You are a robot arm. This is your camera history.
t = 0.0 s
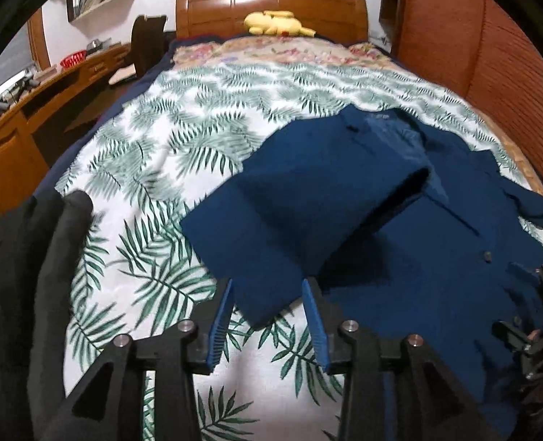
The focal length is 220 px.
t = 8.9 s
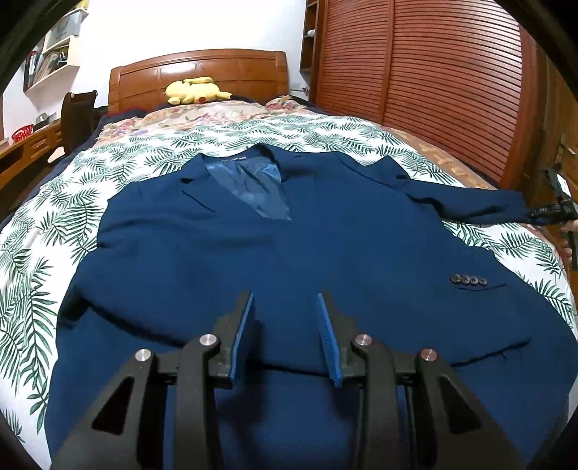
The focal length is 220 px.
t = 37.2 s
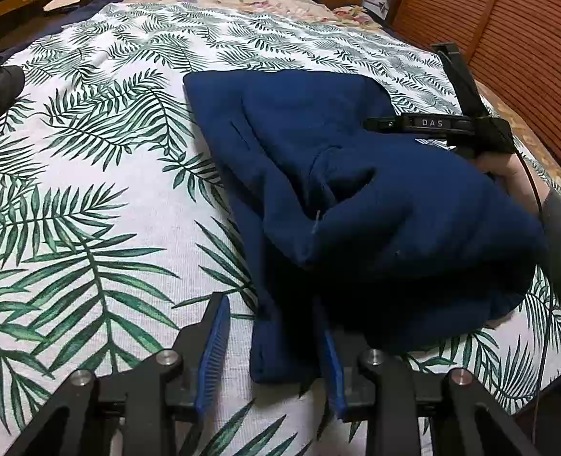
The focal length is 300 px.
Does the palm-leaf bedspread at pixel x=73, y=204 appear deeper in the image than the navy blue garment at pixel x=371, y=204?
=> yes
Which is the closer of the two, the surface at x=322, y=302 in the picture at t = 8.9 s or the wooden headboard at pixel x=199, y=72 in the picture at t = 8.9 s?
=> surface at x=322, y=302 in the picture at t = 8.9 s
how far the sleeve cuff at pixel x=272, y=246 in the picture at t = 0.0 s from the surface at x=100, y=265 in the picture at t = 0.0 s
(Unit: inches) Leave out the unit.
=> 7.3
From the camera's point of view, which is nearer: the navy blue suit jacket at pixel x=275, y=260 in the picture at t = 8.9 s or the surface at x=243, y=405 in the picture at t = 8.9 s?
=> surface at x=243, y=405 in the picture at t = 8.9 s
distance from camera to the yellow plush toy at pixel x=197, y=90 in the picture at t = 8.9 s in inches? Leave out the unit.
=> 45.4
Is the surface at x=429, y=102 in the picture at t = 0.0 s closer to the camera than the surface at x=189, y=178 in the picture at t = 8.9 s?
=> no
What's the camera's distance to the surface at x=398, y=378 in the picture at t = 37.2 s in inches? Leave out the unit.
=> 2.7
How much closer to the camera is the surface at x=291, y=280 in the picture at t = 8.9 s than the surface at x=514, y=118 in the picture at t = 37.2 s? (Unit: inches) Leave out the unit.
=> 16.6
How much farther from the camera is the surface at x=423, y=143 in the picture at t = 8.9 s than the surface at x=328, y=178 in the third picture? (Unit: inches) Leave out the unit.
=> 17.3
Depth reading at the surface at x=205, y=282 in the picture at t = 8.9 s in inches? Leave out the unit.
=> 6.4
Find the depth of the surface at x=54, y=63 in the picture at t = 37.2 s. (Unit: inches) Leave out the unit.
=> 12.4
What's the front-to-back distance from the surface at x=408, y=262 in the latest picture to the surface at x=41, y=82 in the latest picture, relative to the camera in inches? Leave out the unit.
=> 6.5
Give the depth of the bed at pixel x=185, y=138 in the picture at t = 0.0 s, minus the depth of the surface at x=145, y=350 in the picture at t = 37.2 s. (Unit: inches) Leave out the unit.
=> 8.9
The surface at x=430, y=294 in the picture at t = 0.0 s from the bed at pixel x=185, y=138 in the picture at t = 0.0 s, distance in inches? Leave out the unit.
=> 15.4
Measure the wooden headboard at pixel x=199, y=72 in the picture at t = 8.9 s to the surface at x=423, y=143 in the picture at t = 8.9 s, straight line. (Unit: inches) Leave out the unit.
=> 62.2
